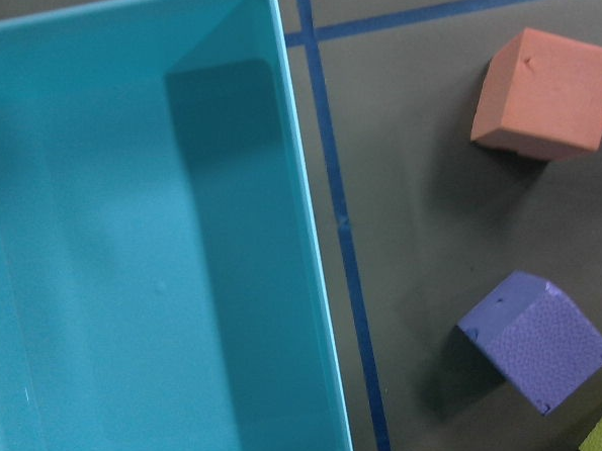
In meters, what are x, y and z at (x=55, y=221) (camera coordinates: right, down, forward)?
(-0.181, -0.003, 0.350)

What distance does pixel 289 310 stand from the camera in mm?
351

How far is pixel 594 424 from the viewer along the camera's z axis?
352 mm

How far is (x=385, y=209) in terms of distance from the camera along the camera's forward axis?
1.140 ft

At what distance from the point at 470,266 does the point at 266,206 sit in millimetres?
158

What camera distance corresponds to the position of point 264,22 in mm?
277

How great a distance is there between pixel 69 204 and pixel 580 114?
0.351 m

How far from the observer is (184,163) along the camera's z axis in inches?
13.65

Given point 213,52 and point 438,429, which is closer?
point 213,52

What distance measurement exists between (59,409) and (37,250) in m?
0.122

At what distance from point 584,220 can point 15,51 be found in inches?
15.41

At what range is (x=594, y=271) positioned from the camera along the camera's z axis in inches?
13.64

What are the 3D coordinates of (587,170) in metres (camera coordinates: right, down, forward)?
(0.211, -0.041, 0.343)

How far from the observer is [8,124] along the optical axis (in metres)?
0.347

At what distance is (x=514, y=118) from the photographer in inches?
11.26

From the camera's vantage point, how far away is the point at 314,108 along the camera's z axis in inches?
13.57

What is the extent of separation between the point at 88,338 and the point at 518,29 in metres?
0.390

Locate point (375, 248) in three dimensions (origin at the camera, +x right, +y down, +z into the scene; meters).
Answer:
(0.056, 0.017, 0.349)

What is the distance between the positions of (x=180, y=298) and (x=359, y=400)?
15.5cm

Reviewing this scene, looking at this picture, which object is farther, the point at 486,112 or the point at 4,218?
the point at 4,218

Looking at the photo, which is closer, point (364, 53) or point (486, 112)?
point (486, 112)
